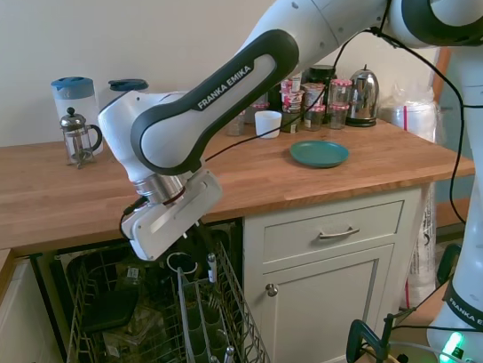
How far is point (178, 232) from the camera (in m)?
0.620
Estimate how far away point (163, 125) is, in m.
0.456
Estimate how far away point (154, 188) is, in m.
0.580
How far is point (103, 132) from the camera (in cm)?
56.5
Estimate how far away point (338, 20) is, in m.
0.456
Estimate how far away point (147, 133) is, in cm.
45.9
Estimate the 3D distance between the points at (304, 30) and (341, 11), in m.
0.052
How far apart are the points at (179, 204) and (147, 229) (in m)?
0.075
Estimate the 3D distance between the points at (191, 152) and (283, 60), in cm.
16.8
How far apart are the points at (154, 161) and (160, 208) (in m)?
0.153
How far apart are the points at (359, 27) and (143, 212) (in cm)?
42.9
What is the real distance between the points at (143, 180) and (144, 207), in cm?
5.0
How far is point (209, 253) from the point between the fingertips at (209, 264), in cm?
2.8
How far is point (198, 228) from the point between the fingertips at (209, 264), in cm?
8.1
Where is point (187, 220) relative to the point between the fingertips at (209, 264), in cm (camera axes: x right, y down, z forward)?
-3.5, -9.4, -4.8
